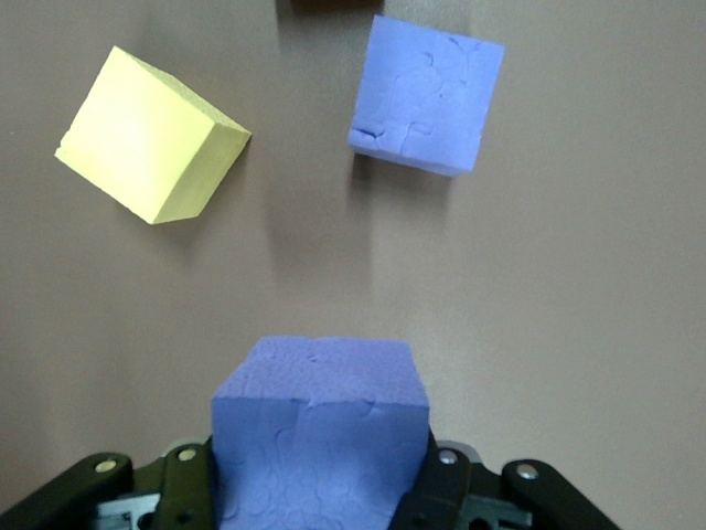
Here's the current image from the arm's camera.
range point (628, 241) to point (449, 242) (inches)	4
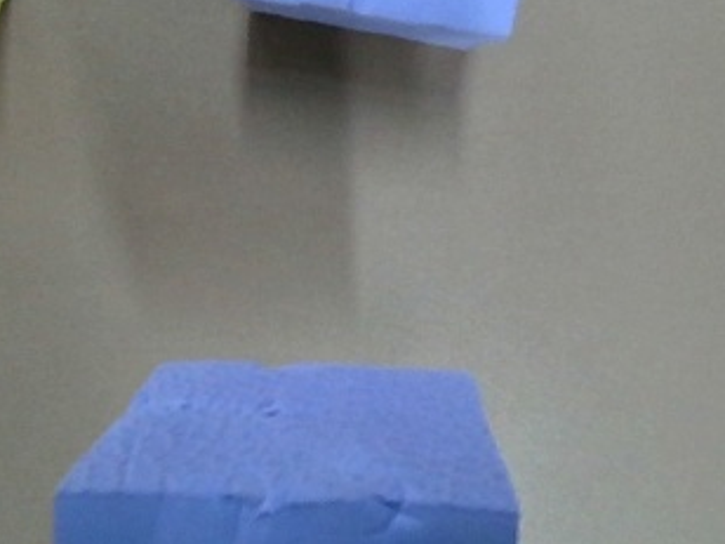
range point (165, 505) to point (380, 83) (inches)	7
